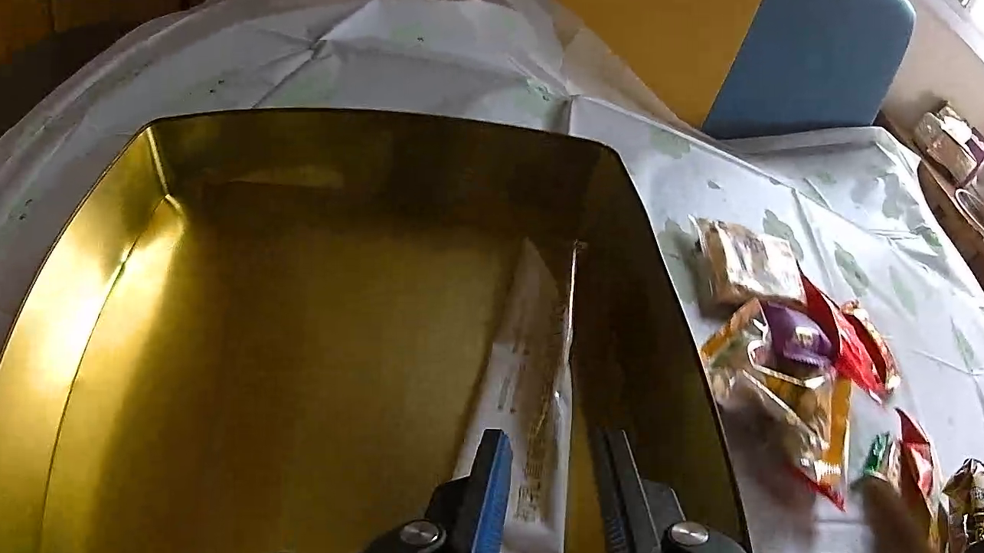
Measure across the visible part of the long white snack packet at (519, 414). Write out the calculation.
Real size ≈ 3.8 cm
Endpoints: (473, 412), (571, 418)
Size in the image = √((571 - 473)² + (418 - 412)²) = 98 px
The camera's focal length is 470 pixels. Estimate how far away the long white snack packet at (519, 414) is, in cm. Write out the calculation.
Depth = focal length × real size / size in the image = 470 × 3.8 / 98 = 18.2 cm
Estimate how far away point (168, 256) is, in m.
0.186
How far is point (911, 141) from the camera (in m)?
0.938
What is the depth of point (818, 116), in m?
0.840
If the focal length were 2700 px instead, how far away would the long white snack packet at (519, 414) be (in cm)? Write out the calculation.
Depth = focal length × real size / size in the image = 2700 × 3.8 / 98 = 104.7 cm
